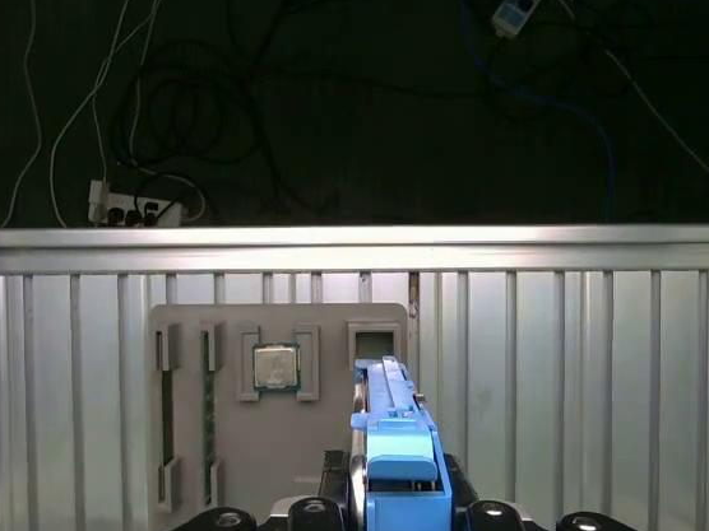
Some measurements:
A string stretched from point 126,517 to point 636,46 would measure 1448 mm.
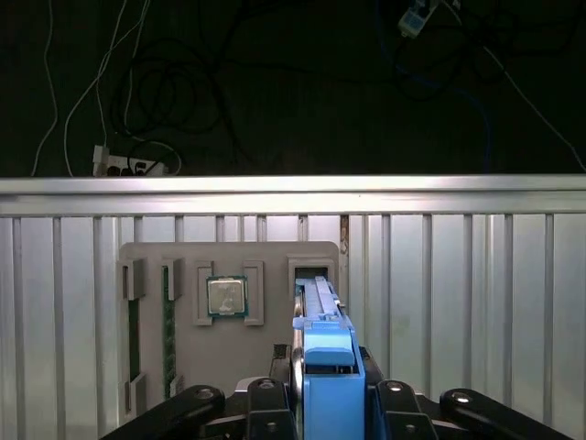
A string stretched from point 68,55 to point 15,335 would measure 1176 mm.
